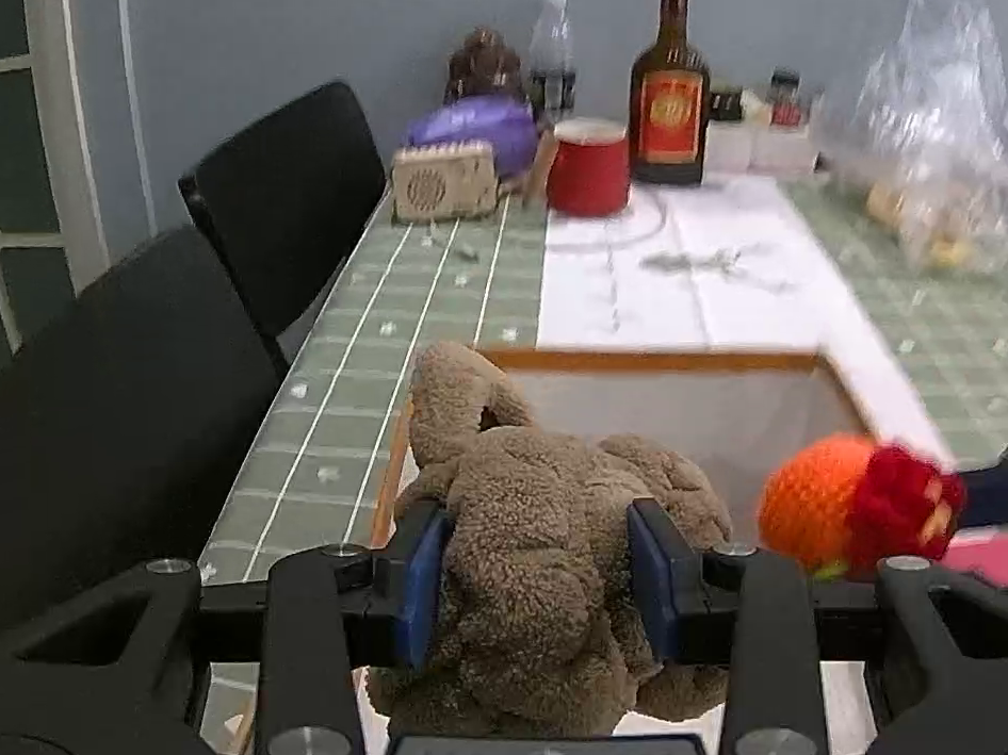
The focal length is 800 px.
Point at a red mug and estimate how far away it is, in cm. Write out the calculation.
Location: (591, 166)
Edges: (552, 164), (629, 171)
Apparent size = √((629 - 552)² + (171 - 164)²) = 77 px
Real size ≈ 8.3 cm
Distance from the camera = focal length × real size / apparent size = 800 × 8.3 / 77 = 86.2 cm
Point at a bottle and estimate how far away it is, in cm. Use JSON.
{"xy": [668, 80], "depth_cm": 87.8}
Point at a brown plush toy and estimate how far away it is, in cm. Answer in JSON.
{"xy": [538, 647], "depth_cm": 12.6}
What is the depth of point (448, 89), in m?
0.983
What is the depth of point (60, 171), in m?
1.115
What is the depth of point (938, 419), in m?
0.526
